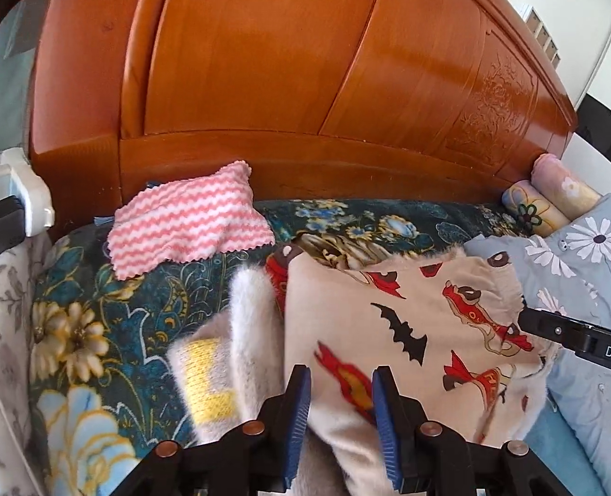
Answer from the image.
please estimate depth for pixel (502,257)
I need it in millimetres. Maybe 214 mm.
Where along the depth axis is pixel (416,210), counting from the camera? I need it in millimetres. Pixel (416,210) sits about 571 mm away.
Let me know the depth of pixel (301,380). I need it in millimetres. Around 99 mm.
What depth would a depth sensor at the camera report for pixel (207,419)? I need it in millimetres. I'd estimate 125 mm.
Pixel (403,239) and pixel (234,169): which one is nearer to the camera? Pixel (234,169) is in front.
